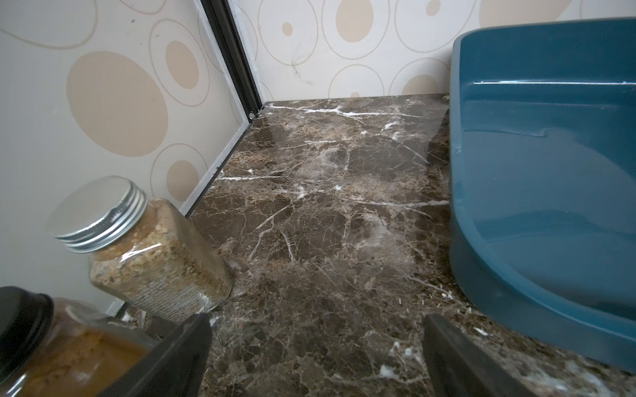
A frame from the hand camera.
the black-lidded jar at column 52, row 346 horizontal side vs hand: Left.
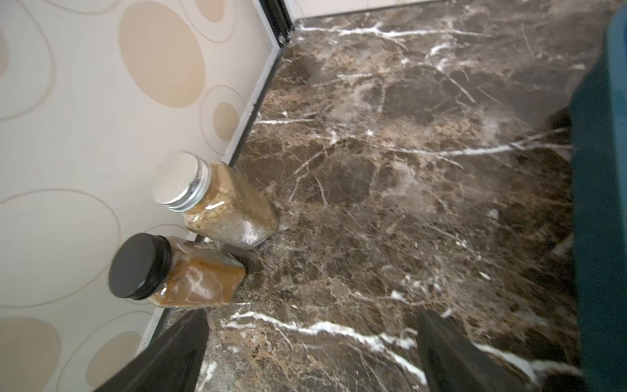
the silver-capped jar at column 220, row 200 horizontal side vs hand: Left.
